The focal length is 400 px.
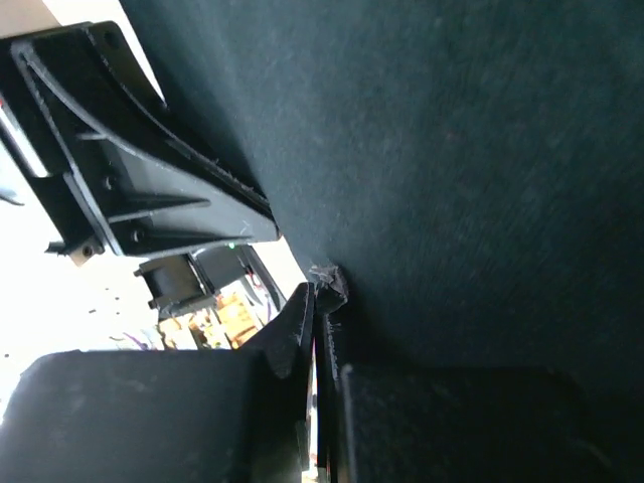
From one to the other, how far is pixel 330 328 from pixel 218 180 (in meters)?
0.106

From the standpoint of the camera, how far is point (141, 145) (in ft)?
0.545

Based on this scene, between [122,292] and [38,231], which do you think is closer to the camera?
[38,231]

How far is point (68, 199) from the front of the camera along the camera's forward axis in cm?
18.1

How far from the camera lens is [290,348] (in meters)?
0.082

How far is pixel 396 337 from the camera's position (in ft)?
0.397

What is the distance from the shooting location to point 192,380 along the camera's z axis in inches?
1.34

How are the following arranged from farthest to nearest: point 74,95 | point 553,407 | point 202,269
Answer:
point 202,269
point 74,95
point 553,407

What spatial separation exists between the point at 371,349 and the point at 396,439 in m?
0.050

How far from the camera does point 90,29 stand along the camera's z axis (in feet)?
0.540

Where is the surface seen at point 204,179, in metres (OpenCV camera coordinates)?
(-0.053, -0.028, 0.177)

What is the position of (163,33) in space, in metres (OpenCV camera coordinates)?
(-0.061, -0.079, 0.149)

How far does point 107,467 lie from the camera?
29mm

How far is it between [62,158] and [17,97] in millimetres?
27

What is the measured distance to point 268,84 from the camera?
110 millimetres

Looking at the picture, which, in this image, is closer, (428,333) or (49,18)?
(428,333)

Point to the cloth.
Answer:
(453, 151)
